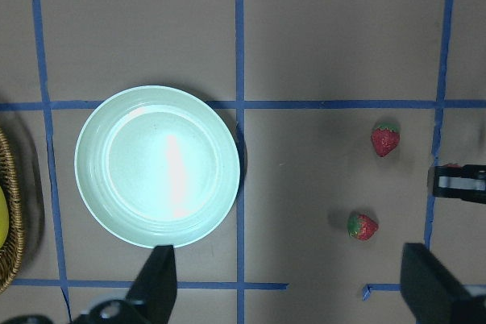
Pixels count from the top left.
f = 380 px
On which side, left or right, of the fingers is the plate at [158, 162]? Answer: left
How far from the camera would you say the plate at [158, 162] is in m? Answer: 0.466 m
